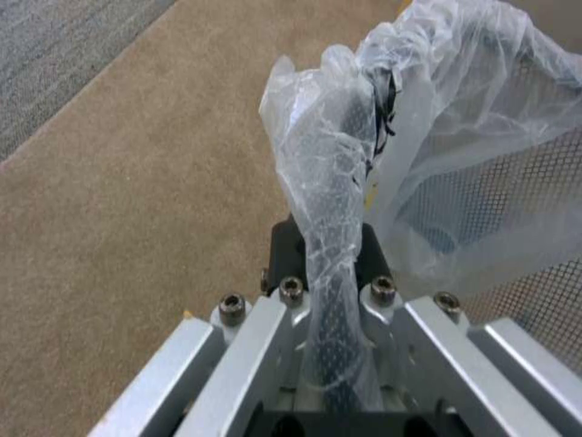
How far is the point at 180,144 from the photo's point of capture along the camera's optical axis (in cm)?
50.9

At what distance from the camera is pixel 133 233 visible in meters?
0.416

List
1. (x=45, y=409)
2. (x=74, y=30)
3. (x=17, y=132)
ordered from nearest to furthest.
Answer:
(x=45, y=409)
(x=17, y=132)
(x=74, y=30)

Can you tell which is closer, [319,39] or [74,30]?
[74,30]

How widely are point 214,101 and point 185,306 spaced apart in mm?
321

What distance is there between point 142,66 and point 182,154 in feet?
0.610

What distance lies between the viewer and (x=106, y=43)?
1.881 feet

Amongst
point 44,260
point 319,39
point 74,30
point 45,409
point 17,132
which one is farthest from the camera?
point 319,39

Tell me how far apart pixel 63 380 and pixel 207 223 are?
0.730 ft

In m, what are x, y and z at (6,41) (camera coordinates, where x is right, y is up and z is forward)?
(-0.501, 0.234, 0.509)

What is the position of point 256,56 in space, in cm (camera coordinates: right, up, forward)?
(-8.6, 28.4, 68.1)

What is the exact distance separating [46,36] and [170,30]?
221mm

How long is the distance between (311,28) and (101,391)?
0.769 metres

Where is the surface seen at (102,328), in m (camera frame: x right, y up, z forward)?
(-0.233, -0.098, 0.354)

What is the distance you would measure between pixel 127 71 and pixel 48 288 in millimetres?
334

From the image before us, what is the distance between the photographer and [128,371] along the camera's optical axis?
0.343 meters

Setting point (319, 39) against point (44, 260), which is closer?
point (44, 260)

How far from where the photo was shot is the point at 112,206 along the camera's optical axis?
1.397 feet

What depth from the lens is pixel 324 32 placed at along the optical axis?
0.816 meters

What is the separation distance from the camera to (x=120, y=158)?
0.463m

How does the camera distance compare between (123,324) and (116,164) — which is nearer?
(123,324)

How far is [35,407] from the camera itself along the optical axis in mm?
305

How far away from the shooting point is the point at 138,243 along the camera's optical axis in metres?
0.412
